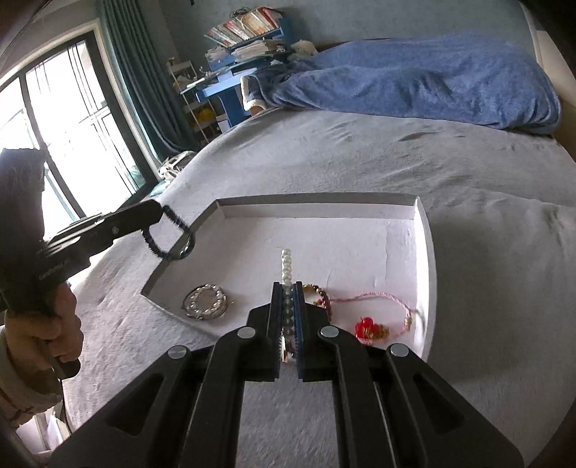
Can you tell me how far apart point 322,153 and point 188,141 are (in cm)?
187.2

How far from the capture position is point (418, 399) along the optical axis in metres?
0.041

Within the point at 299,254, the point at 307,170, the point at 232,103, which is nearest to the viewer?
the point at 299,254

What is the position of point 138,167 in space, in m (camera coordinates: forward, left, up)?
(1.714, 1.408, 0.655)

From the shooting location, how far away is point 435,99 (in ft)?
1.689

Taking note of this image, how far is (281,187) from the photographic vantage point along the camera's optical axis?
1.268ft

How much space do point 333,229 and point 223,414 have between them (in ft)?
0.783

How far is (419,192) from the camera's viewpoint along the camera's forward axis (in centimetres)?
27.5

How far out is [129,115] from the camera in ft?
4.595

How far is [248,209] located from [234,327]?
0.179 metres

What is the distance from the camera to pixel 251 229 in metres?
0.312

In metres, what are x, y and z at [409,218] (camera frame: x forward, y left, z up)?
(0.229, -0.144, 0.020)

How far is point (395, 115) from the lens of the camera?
0.632m

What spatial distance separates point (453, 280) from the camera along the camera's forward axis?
166 millimetres

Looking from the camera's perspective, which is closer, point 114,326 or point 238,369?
point 238,369

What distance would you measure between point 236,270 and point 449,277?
0.777 ft

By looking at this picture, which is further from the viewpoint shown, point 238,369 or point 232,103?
point 232,103

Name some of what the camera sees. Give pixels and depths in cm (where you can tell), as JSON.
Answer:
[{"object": "shallow white tray", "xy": [317, 201], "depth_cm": 27.1}, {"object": "dark red beaded bracelet", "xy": [322, 293]}, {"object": "red charm", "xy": [369, 324], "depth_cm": 15.4}, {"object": "short pearl strand", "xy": [286, 268]}, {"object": "dark blue beaded bracelet", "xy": [169, 234]}, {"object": "pearl bracelet", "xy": [207, 301]}]
